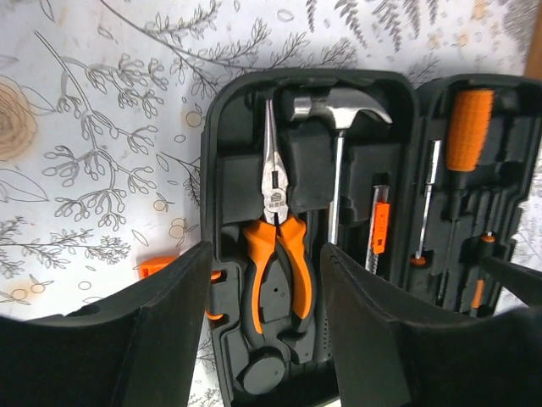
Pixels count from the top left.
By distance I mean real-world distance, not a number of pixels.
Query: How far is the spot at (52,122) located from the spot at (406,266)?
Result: Approximately 0.252m
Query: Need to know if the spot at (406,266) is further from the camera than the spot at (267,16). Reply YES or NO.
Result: YES
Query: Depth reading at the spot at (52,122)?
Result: Approximately 0.161m
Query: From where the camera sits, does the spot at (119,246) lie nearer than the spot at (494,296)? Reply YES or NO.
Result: YES
